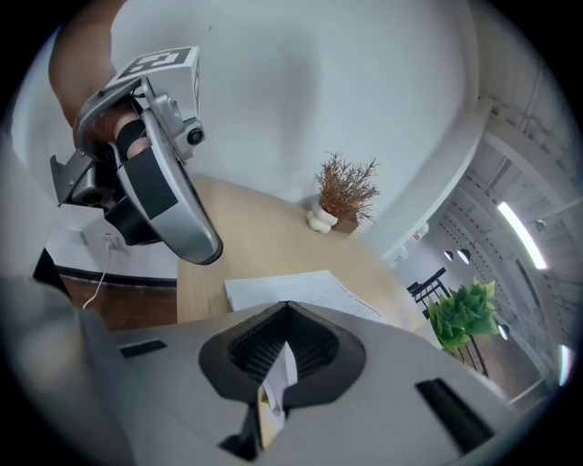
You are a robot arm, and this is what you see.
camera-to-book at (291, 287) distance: 24.2 cm.
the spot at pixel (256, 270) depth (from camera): 23.4 cm.
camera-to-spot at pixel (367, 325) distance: 6.2 cm.
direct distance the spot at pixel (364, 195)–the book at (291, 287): 36.2 cm.
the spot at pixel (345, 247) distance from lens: 56.0 cm.
